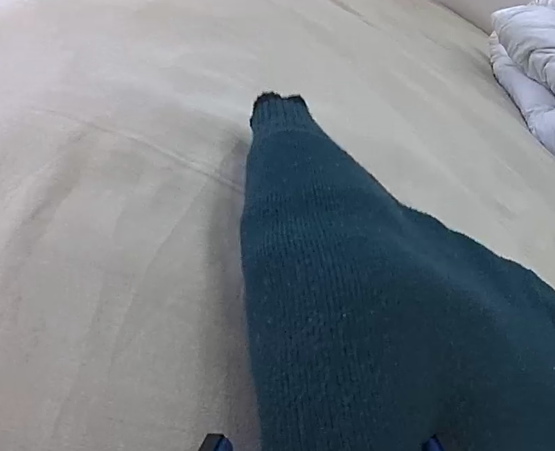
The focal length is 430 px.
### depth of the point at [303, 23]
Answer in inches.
19.0 in.

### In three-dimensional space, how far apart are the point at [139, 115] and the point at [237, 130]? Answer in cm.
5.8 cm.

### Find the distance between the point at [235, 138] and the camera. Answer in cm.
24.0 cm.

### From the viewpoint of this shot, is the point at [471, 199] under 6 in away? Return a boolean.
False

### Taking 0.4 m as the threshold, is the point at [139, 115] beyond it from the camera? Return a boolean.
False

